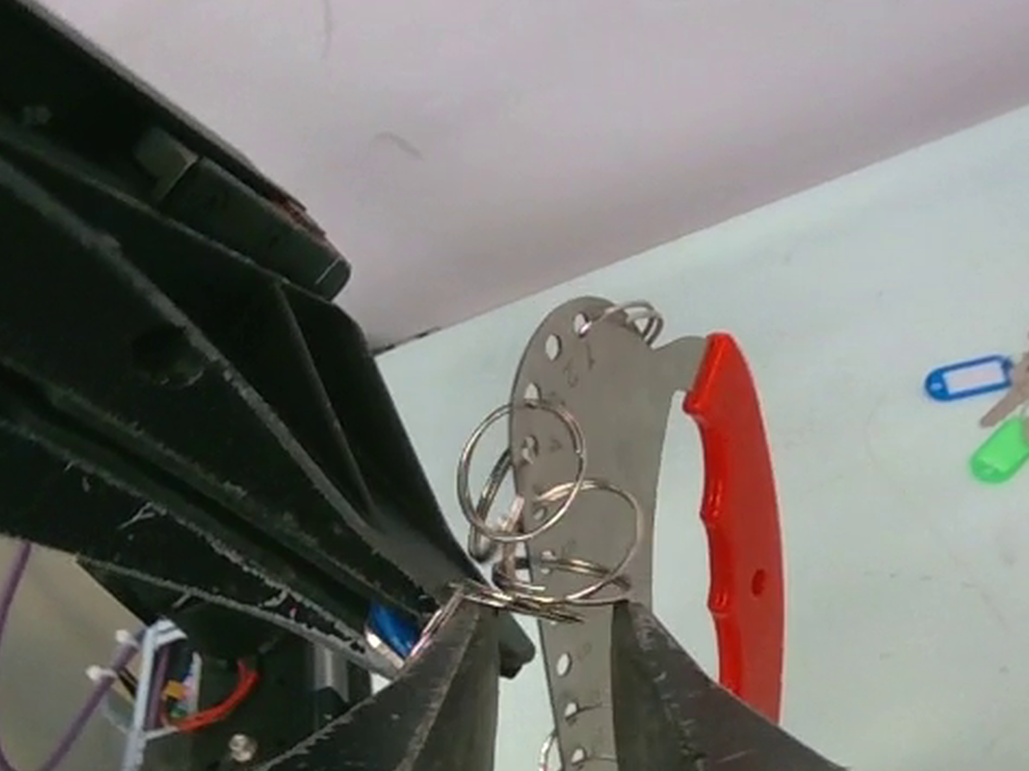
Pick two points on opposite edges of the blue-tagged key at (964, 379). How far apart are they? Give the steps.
True size ≈ 4.7 cm
Edges: (925, 387), (1010, 370)
Size in pixels = √((1010 − 925)² + (387 − 370)²) = 87 px
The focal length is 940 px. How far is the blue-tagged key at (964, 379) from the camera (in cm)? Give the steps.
Depth = focal length × true size ÷ size in pixels = 940 × 4.7 ÷ 87 = 50.8 cm
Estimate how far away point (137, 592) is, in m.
0.443
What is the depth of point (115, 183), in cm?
13.8
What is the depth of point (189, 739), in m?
0.521
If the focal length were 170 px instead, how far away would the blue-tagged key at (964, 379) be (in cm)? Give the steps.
Depth = focal length × true size ÷ size in pixels = 170 × 4.7 ÷ 87 = 9.2 cm
